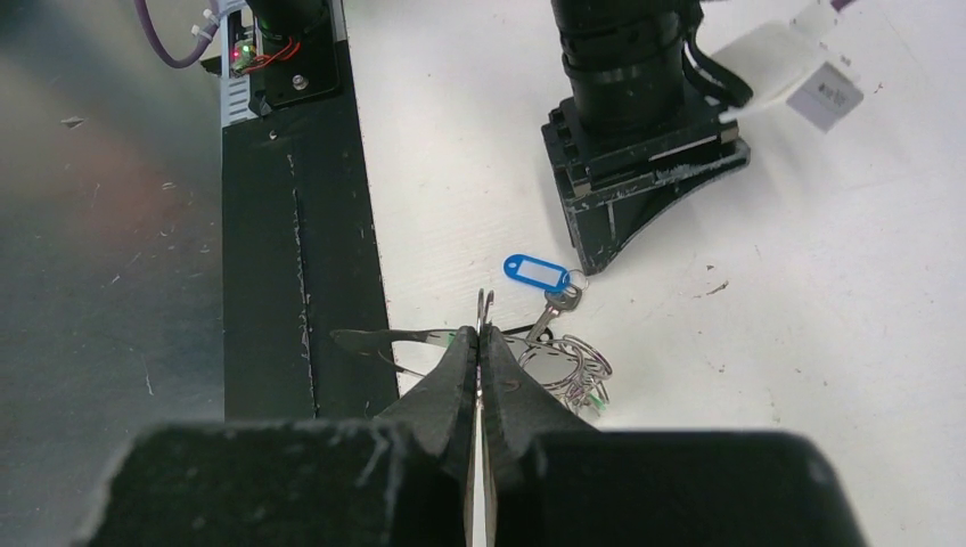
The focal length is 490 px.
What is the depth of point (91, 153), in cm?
45.4
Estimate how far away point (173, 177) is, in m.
0.43
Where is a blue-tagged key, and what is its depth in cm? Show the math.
Location: (531, 270)
Opposite edges: (504, 262), (569, 283)
Size in pixels = √((569 - 504)² + (283 - 262)²) = 68 px
Physical size ≈ 5.0 cm
Depth = focal length × physical size / size in pixels = 490 × 5.0 / 68 = 36.0 cm
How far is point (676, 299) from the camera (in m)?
0.34
